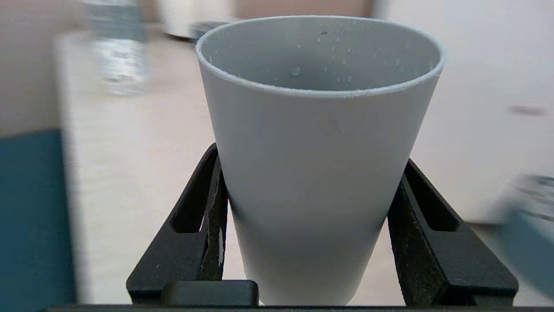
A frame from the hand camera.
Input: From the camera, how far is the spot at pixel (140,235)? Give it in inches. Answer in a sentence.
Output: From the lens, the spot at pixel (140,235) is about 11.2 inches away.
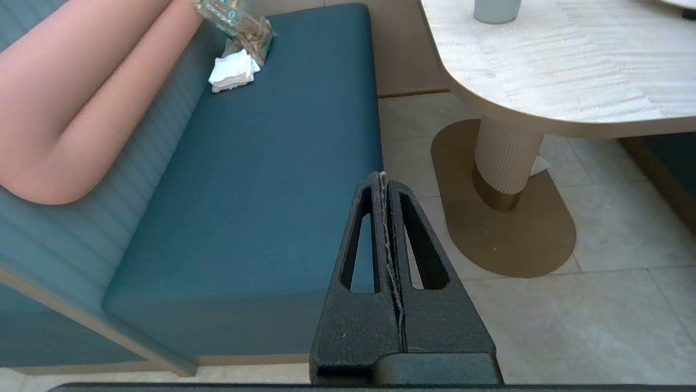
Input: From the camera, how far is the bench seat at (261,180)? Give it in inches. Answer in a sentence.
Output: From the lens, the bench seat at (261,180) is about 30.1 inches away.
